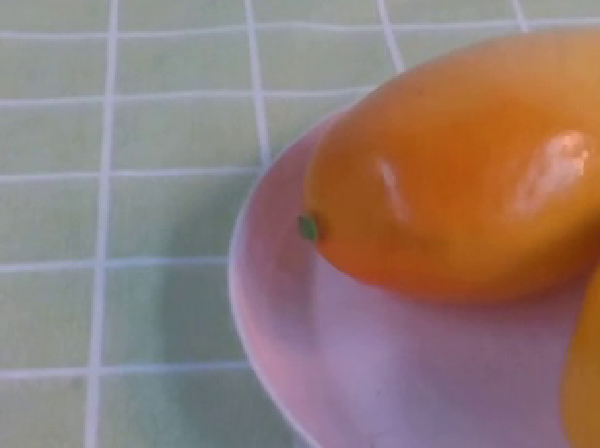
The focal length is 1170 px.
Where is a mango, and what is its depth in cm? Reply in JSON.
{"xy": [476, 181], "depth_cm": 27.6}
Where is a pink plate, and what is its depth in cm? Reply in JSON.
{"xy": [420, 404], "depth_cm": 28.4}
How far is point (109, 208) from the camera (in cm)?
34.2
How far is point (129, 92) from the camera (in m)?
0.388
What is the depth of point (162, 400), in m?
0.288
